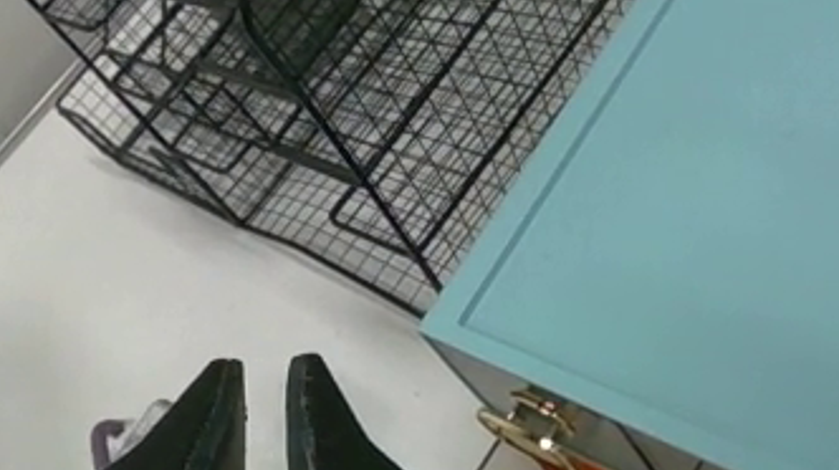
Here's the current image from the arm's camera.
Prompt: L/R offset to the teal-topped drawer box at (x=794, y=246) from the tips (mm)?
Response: 152 millimeters to the right

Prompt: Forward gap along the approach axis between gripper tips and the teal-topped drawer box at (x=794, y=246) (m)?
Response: 0.11 meters

